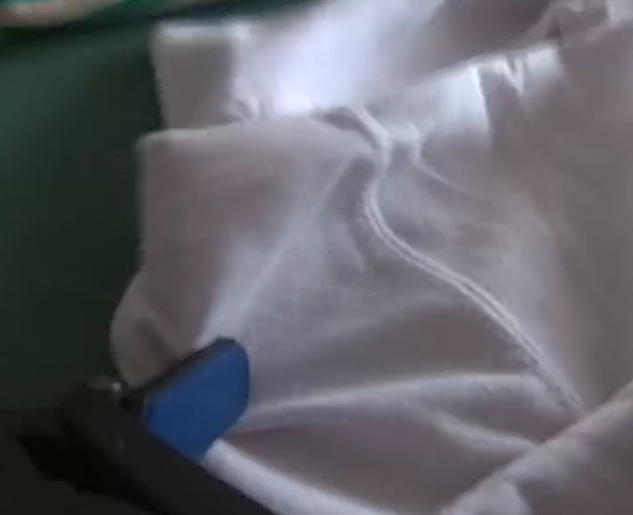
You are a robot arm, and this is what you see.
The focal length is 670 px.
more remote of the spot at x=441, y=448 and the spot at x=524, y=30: The spot at x=524, y=30.
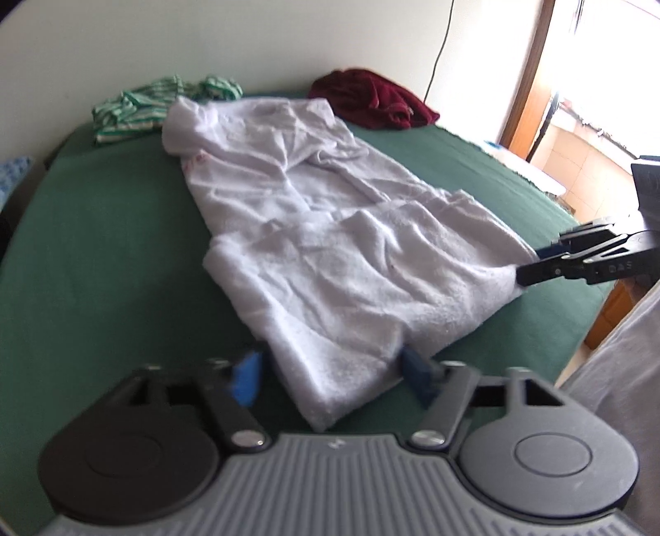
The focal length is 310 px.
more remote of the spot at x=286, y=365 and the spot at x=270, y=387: The spot at x=270, y=387.
